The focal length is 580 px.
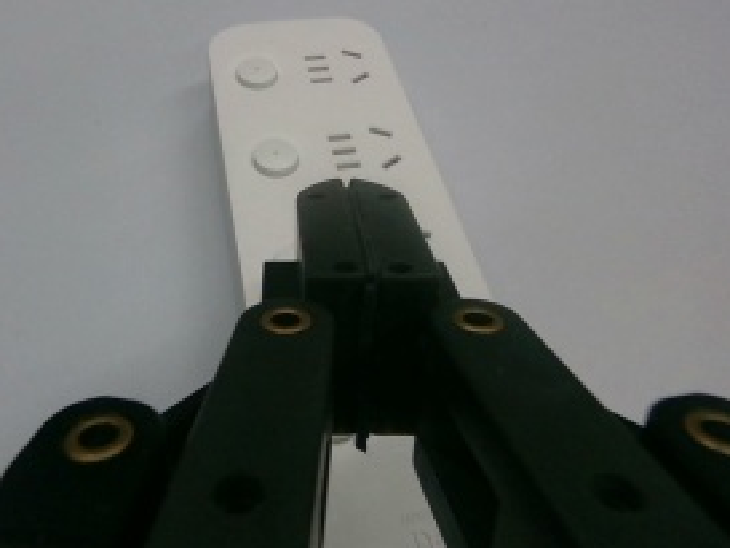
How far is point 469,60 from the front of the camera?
27.5 cm

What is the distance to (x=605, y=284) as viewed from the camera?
21.1cm

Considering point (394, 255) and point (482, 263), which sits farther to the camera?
point (482, 263)

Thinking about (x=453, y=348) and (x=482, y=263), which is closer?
(x=453, y=348)

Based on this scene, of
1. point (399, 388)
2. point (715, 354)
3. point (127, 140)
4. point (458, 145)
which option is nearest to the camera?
point (399, 388)

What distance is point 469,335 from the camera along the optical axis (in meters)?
0.077

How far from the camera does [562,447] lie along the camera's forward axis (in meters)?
0.059

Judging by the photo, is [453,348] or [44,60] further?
[44,60]

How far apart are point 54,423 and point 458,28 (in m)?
0.279

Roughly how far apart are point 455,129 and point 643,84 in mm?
98

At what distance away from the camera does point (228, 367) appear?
67mm

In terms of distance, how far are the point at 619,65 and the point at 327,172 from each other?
176 mm

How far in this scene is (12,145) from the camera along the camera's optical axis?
213 millimetres

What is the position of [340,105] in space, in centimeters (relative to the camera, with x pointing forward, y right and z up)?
(20.2, -0.9, 5.9)

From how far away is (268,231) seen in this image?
0.171m

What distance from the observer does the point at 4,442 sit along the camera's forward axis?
15.5cm

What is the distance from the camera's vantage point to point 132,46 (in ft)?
0.829

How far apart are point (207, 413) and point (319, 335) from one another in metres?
0.019

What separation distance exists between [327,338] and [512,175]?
180 mm

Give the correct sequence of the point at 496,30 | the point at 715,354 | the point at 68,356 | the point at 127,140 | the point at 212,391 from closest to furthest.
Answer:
the point at 212,391
the point at 68,356
the point at 715,354
the point at 127,140
the point at 496,30

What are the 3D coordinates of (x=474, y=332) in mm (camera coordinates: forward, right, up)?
(78, 14, -8)

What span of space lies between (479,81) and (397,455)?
189mm

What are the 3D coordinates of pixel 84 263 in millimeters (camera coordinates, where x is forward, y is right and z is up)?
(188, -95, 4)
